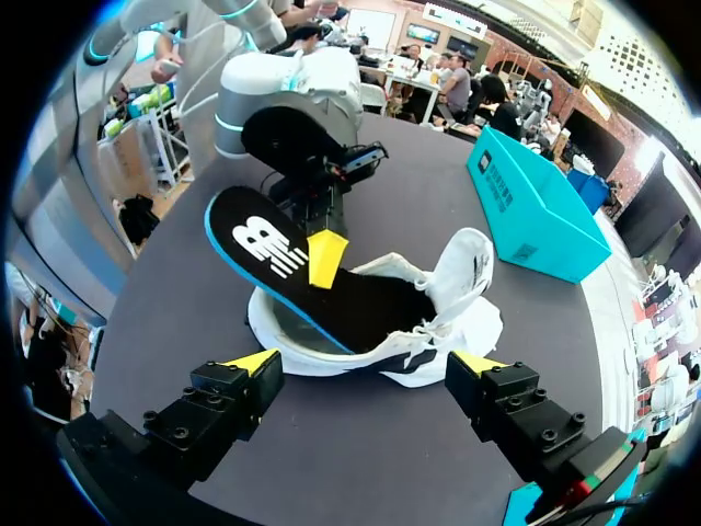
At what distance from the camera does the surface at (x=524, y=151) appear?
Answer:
50.0 cm
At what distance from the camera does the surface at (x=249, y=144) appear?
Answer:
15.3 cm
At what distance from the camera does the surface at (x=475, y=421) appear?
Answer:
7.3 cm
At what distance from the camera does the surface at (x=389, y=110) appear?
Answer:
226.0 cm
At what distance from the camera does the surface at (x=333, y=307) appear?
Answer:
16.7 cm
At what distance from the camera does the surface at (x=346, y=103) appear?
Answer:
20.5 cm
